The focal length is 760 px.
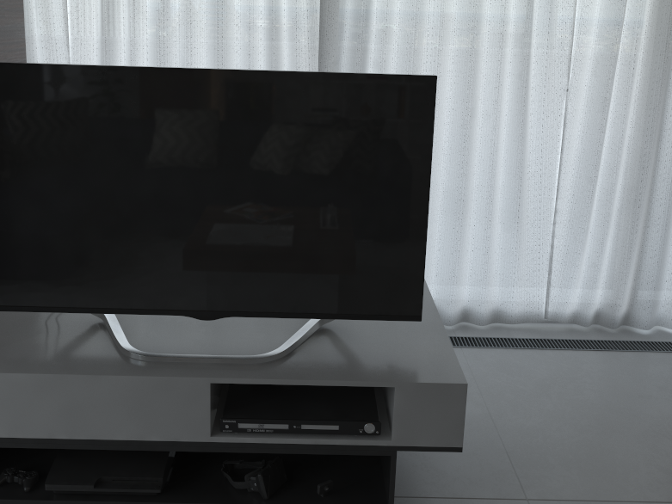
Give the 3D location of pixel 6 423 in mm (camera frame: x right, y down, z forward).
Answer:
(-872, 452, 2048)

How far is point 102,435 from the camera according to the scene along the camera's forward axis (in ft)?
6.78

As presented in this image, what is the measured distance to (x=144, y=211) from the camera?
6.85 ft

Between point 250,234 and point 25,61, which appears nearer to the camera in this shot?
point 250,234

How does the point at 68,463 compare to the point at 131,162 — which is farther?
the point at 68,463

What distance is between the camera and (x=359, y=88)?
6.56ft

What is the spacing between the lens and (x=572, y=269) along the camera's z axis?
358 cm

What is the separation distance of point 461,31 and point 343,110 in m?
1.46

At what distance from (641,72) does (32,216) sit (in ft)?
8.67

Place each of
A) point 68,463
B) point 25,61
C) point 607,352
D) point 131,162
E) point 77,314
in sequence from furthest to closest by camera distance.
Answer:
point 607,352 > point 25,61 > point 77,314 > point 68,463 > point 131,162

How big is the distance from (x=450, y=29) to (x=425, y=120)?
4.63 ft

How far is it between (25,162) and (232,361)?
0.78 m

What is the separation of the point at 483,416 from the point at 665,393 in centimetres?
80

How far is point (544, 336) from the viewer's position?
3.60 meters

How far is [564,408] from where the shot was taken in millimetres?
2977

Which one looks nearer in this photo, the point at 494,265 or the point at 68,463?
the point at 68,463

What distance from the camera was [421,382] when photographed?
2.05 m

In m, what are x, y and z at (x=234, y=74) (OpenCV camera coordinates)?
(-0.27, -0.47, 1.98)

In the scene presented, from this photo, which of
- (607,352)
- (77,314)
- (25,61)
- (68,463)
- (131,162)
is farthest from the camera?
(607,352)

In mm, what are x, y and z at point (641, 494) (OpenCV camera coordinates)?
(955, 755, 2483)

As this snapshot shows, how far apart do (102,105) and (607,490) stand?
1.93 m

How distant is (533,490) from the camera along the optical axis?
2.48m

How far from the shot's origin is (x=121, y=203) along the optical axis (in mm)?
2080
